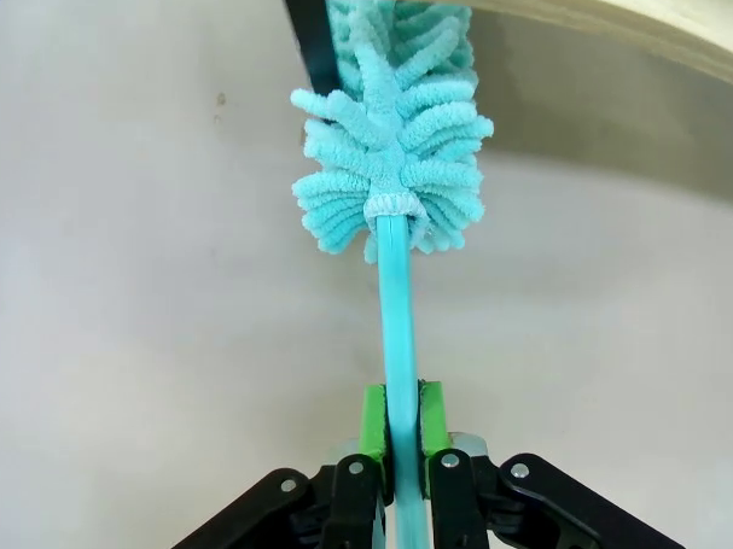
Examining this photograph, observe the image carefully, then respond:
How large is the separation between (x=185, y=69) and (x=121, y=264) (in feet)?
0.43

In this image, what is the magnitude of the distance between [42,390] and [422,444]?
27.4cm

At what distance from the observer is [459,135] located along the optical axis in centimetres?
13.2

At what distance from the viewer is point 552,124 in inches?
9.36

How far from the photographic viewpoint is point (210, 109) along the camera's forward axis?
0.24 metres

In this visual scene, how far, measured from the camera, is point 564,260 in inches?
9.18

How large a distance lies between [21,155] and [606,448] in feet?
1.49

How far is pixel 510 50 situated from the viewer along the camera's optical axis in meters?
0.24

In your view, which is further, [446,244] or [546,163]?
[546,163]

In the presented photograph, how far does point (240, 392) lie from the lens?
23.5 centimetres

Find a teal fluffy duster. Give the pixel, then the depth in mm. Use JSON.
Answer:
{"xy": [393, 168], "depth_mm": 129}

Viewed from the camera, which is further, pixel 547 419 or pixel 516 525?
pixel 547 419

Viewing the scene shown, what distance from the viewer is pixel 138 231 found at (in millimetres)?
242

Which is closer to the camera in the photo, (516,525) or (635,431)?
(516,525)

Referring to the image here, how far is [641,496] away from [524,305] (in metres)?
0.16

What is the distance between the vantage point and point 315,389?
23.4 centimetres

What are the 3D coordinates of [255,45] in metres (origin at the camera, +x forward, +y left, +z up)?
(0.246, 0.071, 0.145)

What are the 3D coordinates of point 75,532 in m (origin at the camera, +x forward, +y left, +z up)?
(0.233, 0.219, -0.191)
